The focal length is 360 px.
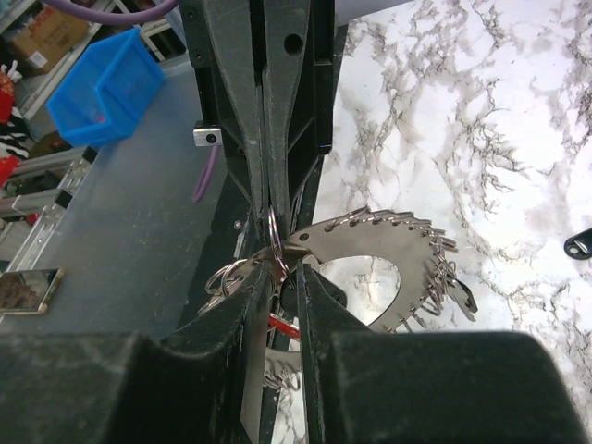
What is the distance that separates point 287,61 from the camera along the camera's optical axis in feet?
0.485

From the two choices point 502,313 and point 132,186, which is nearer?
point 502,313

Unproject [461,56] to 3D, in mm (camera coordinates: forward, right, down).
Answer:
(494, 223, -229)

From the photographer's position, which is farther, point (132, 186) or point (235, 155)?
point (132, 186)

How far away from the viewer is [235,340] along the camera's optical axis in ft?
0.246

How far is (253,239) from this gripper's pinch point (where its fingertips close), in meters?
0.321

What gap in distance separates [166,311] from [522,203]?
423 mm

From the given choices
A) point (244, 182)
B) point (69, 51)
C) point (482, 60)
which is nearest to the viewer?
point (244, 182)

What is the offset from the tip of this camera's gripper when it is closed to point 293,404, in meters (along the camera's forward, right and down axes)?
(0.190, 0.002, 0.150)

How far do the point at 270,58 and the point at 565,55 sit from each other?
0.448 m

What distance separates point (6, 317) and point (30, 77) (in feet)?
5.939

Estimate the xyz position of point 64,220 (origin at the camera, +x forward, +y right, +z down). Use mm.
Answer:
(689, -448, -7)

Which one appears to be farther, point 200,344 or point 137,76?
point 137,76

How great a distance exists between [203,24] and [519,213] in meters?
0.327

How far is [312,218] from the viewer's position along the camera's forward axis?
0.450 metres

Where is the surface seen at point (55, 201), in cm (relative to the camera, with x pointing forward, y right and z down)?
(69.8, -47.1, -4.4)

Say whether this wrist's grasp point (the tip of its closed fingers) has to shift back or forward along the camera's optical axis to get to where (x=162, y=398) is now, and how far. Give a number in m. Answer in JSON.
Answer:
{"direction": "back", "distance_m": 0.107}

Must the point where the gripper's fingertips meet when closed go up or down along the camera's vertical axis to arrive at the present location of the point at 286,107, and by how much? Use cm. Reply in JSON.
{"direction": "up", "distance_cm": 6.7}

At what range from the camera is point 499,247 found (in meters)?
0.339

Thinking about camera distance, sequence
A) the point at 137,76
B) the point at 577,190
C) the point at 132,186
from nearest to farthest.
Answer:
1. the point at 577,190
2. the point at 132,186
3. the point at 137,76

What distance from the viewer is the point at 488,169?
386 millimetres

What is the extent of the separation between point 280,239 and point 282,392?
0.256 m

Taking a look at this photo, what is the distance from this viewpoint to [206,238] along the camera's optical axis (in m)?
0.502

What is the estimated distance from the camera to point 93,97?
82.3 cm

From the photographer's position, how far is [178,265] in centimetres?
49.6

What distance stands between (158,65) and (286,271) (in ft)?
3.012

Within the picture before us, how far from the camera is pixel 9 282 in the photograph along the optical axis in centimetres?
62.5
